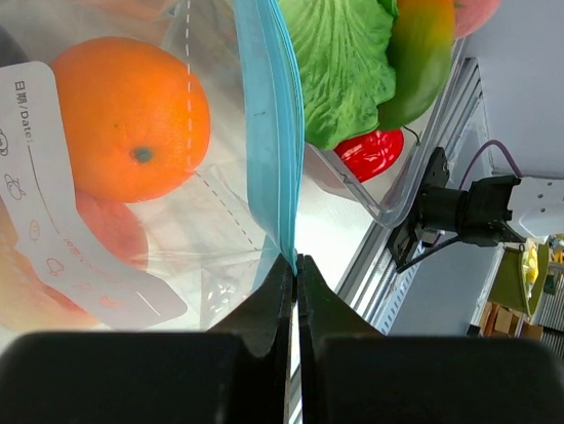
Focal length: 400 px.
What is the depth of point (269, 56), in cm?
13.9
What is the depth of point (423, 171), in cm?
58.7
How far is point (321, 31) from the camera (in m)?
0.23
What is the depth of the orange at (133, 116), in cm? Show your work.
True span ~ 6.4 cm
Edges: (64, 131), (206, 102)
Span in the image = sqrt((206 - 64)**2 + (131 - 102)**2) = 145 px
Distance = focal length * true span / span in the image = 400 * 6.4 / 145 = 17.7 cm
